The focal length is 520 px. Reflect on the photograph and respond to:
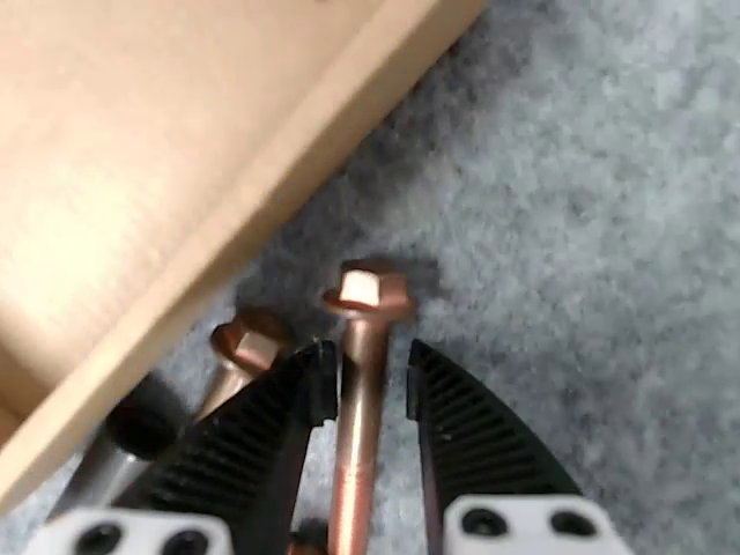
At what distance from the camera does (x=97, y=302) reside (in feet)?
0.434

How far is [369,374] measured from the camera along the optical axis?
0.385ft

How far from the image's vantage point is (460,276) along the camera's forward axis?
0.117 meters

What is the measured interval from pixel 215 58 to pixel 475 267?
0.241ft

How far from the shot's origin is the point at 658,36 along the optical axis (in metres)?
0.103

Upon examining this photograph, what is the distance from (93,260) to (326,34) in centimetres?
7.8

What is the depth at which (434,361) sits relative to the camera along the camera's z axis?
0.364ft

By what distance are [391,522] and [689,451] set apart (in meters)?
0.069

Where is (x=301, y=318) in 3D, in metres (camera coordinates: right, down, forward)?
(-0.012, 0.011, 0.125)

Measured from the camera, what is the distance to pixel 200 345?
0.130 metres

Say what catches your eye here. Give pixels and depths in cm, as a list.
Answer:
- cardboard box (208, 175): 12.2 cm

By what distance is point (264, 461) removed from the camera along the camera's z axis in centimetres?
9.3

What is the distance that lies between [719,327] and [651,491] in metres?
0.039

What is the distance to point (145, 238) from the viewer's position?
12.7cm

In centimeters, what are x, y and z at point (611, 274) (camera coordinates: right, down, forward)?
(5.4, 0.1, 11.1)
